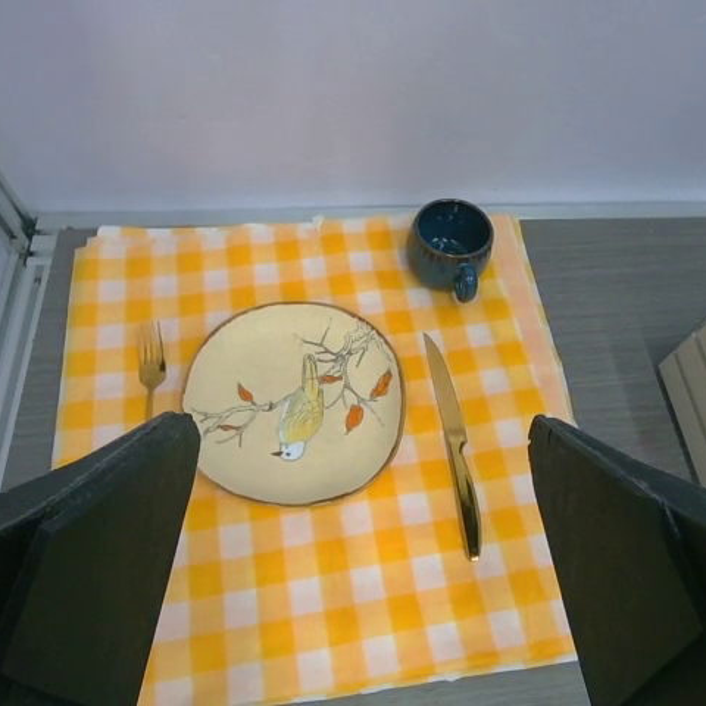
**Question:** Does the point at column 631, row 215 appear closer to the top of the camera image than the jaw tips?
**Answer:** Yes.

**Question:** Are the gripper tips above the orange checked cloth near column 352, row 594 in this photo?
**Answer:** Yes.

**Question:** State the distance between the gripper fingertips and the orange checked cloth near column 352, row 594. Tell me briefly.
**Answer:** Approximately 34.6 centimeters.

